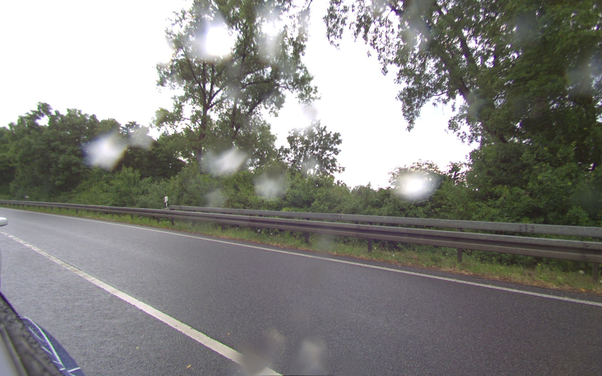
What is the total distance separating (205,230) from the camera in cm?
1256

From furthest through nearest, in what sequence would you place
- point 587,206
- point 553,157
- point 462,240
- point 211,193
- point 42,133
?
point 42,133, point 211,193, point 553,157, point 587,206, point 462,240

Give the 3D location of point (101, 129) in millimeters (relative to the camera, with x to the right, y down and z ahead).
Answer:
(-20513, -5841, 32990)

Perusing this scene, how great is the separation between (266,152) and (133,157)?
12.1 meters

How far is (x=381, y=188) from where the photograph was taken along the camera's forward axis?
10.8 metres

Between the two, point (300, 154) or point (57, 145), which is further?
point (300, 154)

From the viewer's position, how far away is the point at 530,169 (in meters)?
7.93

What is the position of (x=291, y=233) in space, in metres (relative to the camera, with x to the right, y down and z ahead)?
(-0.17, 1.50, 10.40)

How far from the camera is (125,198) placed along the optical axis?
19698mm

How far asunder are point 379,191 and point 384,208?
0.95 meters

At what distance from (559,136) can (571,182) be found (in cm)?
215

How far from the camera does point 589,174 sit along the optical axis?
6540mm

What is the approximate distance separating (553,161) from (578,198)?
5.22 ft

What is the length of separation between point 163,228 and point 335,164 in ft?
82.0

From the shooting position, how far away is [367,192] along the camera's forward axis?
381 inches

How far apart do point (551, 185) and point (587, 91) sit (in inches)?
81.8

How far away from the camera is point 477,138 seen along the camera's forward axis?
49.5ft

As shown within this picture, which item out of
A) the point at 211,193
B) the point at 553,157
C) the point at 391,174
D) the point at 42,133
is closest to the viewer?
the point at 553,157

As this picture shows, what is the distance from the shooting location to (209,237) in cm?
1045

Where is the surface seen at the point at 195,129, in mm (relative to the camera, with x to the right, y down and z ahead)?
(-11413, -6319, 35468)

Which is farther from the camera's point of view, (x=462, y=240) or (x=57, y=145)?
(x=57, y=145)

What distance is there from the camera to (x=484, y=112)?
1276cm

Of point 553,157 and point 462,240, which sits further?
point 553,157
